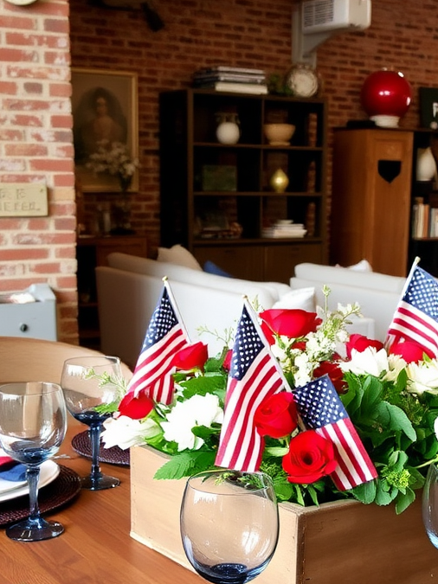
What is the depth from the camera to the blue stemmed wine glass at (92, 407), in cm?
152.4
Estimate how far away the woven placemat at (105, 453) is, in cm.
172.9
